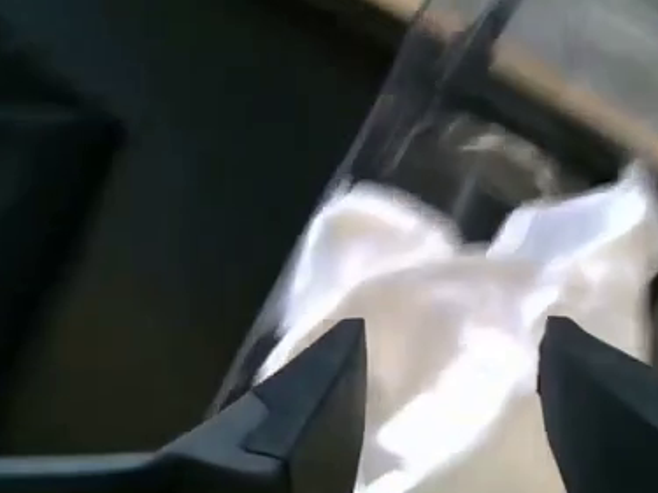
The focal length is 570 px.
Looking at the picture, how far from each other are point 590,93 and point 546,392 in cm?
24.0

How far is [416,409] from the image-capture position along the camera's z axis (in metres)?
0.210

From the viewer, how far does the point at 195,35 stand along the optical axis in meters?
0.284

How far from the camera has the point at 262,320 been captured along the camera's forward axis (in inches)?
10.36

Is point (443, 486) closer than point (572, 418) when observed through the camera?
No

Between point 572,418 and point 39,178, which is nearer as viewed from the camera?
point 572,418

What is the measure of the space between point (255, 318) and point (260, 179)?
0.212 ft

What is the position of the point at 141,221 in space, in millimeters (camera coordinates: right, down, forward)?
(-83, -11, 270)

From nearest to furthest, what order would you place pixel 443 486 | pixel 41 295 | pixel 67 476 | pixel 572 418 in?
1. pixel 67 476
2. pixel 572 418
3. pixel 443 486
4. pixel 41 295

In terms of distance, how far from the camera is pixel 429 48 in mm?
269

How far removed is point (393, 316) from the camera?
0.215 meters

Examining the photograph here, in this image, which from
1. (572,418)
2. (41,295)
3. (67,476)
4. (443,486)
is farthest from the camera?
(41,295)

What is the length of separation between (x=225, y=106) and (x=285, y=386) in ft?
0.736

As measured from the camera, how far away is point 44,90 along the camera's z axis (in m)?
0.276

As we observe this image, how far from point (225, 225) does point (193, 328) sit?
49 millimetres

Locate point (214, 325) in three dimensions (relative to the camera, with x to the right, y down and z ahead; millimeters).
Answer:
(-50, 35, 264)

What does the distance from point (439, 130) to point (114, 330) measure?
0.573 feet

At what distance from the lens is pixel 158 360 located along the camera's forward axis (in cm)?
26.1

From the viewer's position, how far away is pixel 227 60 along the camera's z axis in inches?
11.12

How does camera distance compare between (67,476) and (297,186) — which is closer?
(67,476)

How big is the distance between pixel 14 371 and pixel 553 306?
22.5 cm

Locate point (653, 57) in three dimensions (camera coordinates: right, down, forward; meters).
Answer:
(0.181, -0.106, 0.297)

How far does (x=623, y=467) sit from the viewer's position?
6.8 cm
